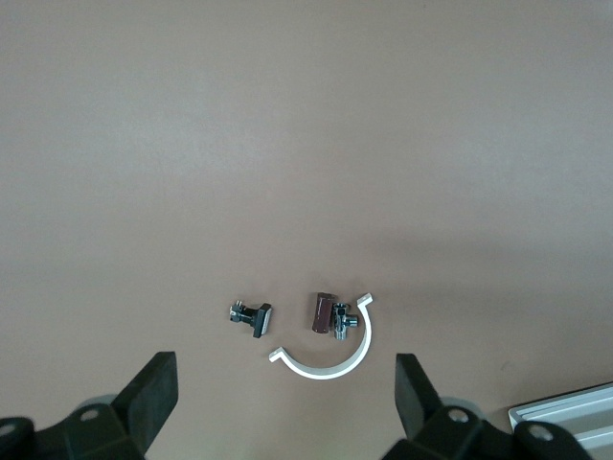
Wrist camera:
How far is pixel (88, 421) from where the picture was taken in centimetres? Answer in JSON. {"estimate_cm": 10.3}
Is pixel (511, 72) out past 100 cm from the camera? Answer in JSON. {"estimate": false}
From pixel (88, 421), how far is pixel (239, 361) in centimetres? Answer in JSON. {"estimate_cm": 55.9}
What's the spatial distance between pixel (393, 149) and pixel (285, 368) in centimetres? Answer in JSON. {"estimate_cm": 40.5}
What's the camera depth reading for pixel (501, 345) in centimetres? Answer in JSON. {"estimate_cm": 63.2}
How far does pixel (393, 149) lie from the point of view of this shot in centimetres? Answer in JSON. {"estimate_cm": 58.7}
Estimate the true distance between pixel (511, 72) and pixel (501, 28). Measure in centimetres. Answer in JSON. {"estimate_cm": 6.8}
Estimate the camera's range to pixel (501, 28). Measure in centimetres. Answer in JSON. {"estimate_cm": 56.2}
